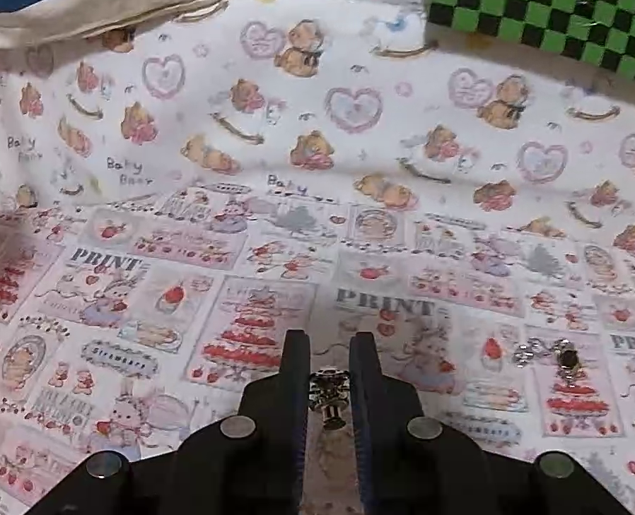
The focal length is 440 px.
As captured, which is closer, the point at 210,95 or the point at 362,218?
the point at 210,95

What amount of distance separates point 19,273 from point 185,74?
17.6cm

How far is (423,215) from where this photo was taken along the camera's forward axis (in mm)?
304

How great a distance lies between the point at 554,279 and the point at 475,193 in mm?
84

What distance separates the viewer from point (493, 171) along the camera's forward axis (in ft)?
0.897

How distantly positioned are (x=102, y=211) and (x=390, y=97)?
0.705 feet

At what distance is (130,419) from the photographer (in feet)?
0.571

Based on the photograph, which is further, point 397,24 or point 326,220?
point 326,220

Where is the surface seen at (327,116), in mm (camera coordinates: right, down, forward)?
(6, -92, 271)

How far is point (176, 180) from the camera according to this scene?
0.315 metres

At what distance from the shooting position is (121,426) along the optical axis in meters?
0.171

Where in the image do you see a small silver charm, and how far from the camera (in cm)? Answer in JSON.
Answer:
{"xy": [330, 394], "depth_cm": 12.3}

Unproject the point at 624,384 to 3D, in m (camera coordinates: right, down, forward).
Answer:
(0.175, 0.076, 0.197)

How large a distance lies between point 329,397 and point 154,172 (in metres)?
0.256

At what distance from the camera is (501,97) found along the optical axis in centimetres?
24.1

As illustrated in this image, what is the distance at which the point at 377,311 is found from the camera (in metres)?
0.228

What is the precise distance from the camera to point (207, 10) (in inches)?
9.37
